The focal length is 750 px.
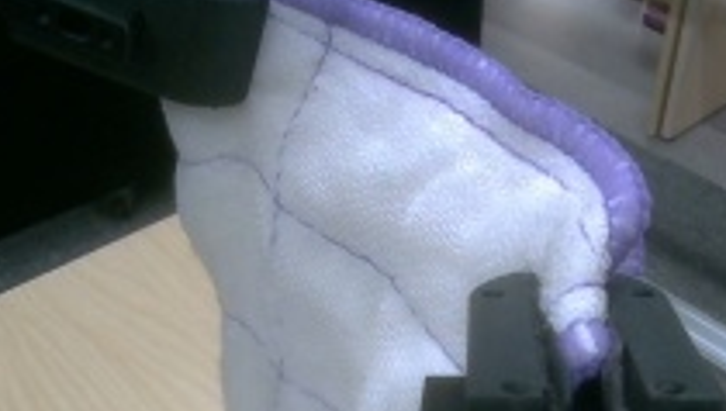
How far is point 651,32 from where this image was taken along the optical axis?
2255 millimetres

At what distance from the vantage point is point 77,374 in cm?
53.0

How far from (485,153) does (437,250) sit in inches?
0.63

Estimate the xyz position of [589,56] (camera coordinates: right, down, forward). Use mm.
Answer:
(660, -433, 2161)

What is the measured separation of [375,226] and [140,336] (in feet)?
1.546

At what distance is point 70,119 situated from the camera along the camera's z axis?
127.3 cm

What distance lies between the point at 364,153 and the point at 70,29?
0.248 feet

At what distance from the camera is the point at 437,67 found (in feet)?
0.394

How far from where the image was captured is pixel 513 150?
0.357ft

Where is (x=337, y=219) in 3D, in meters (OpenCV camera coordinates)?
(-0.004, 0.002, 0.123)

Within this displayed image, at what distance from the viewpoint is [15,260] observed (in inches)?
52.92

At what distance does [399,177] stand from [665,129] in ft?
5.979

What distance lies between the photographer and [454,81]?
0.119 meters

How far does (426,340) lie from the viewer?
0.106 metres

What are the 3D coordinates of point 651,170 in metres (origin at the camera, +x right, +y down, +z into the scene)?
(0.676, -0.085, 1.697)

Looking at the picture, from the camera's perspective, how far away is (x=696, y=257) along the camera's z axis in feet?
4.773

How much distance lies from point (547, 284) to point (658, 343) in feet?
0.068

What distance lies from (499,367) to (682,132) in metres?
1.921
